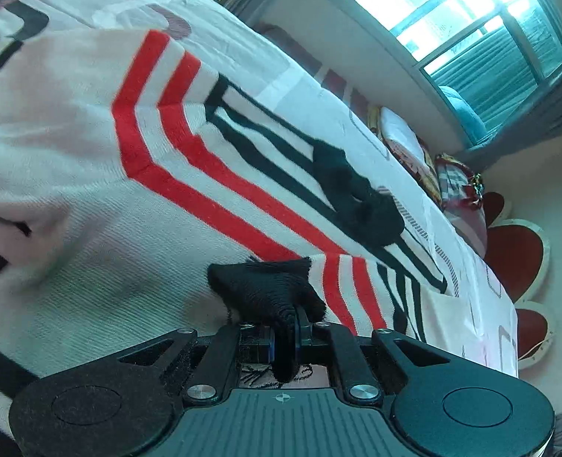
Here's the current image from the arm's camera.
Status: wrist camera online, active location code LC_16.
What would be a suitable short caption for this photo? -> A black gripper pinches a bunched-up piece of striped cloth.
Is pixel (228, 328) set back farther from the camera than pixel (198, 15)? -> No.
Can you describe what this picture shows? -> A black gripper at the bottom holds a gathered bit of a white cloth item with red and black stripes, with a bright window in the upper right.
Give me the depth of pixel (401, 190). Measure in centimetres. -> 41.8 centimeters.
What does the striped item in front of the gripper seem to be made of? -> It seems to be made of soft fabric.
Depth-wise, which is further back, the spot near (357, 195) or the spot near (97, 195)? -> The spot near (357, 195).
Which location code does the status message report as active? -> LC_16
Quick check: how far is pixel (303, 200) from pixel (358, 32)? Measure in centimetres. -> 177.3 centimeters.
